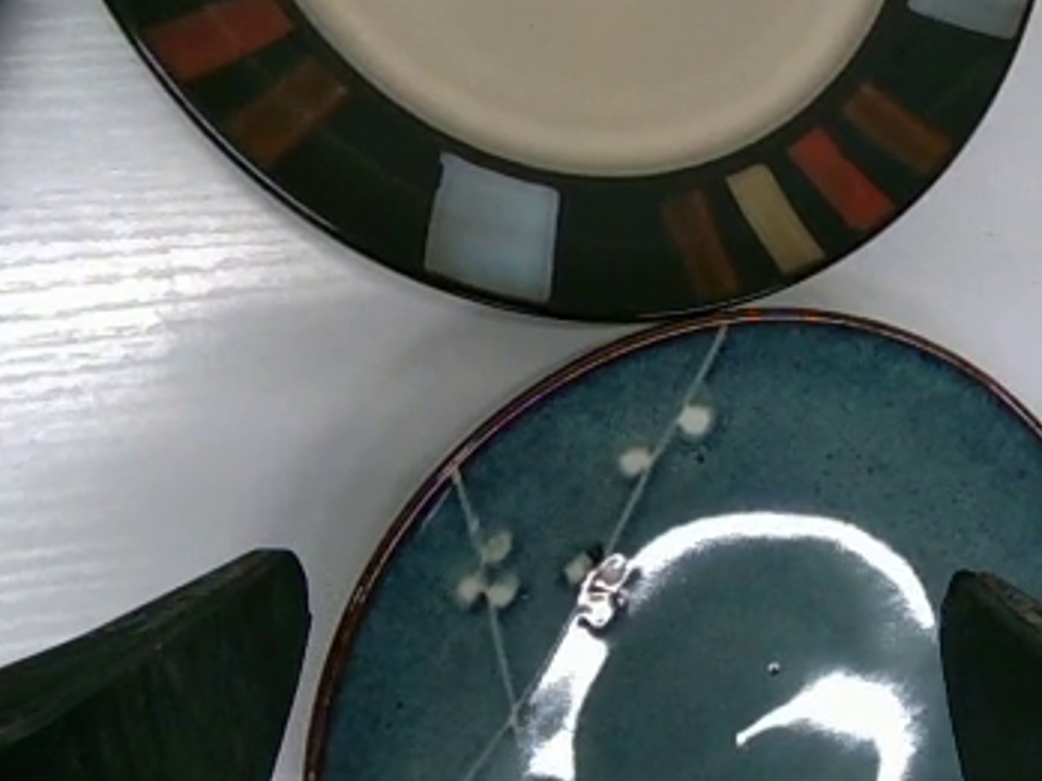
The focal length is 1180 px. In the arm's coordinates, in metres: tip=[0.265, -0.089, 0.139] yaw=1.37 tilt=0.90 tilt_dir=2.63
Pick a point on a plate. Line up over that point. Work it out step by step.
Plate: pixel (600, 22)
Where the gripper would land: (460, 511)
Gap right in the picture ≈ 0.032 m
Gap up in the picture ≈ 0.108 m
Picture right, in the arm's axes = (cos(yaw), sin(yaw)) = (cos(1.37), sin(1.37)) = (0.199, 0.980)
Picture up, in the arm's axes = (-sin(yaw), cos(yaw)) = (-0.980, 0.199)
Move = gap right × picture right + gap up × picture up = 0.032 × (0.199, 0.980) + 0.108 × (-0.980, 0.199) = (-0.099, 0.053) m
Target = tip + move = (0.265, -0.089) + (-0.099, 0.053) = (0.166, -0.036) m
Length of the move = √((-0.099)² + 0.053²) = 0.112 m
Lined up already (within 0.02 m)? 0.112 ≥ 0.02, so no
